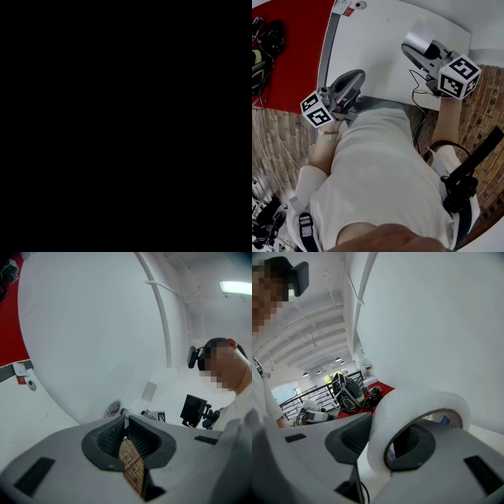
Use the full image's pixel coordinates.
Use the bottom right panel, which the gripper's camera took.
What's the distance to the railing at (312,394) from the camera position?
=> 403.2 cm
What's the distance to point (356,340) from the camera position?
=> 303.3 cm
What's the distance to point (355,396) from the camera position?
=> 87.3 cm
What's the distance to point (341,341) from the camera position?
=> 474.7 cm
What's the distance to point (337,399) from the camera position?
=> 80.5 cm
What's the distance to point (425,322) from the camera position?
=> 34.5 cm
